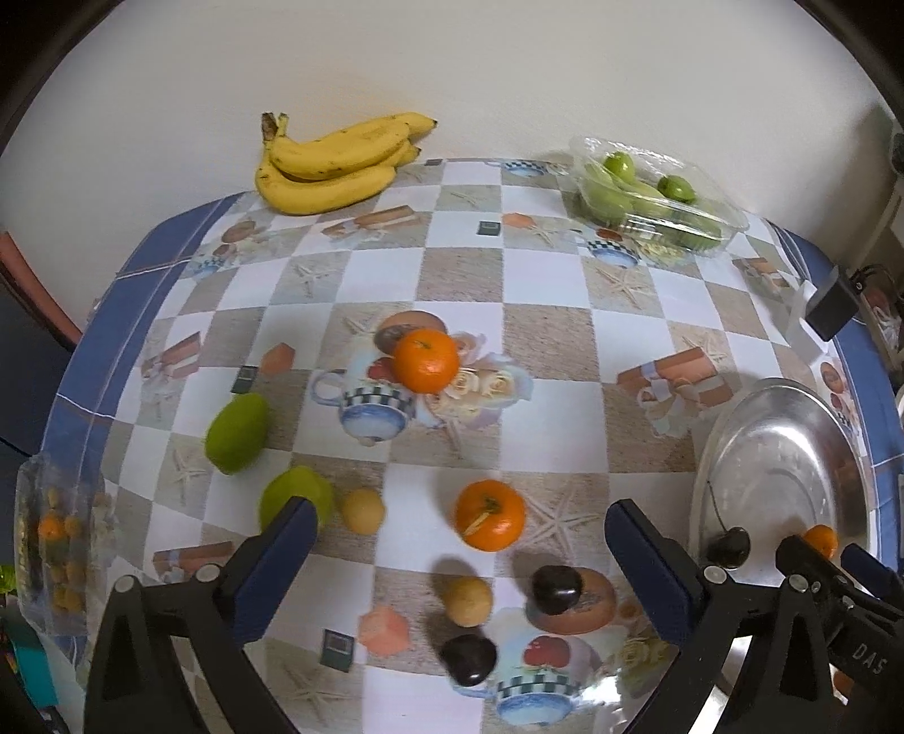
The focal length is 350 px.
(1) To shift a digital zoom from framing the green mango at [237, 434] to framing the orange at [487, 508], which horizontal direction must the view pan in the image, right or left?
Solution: right
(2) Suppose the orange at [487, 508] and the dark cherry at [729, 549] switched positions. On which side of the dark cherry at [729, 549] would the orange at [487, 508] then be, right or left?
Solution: right
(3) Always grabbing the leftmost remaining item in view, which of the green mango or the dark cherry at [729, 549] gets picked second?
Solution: the dark cherry
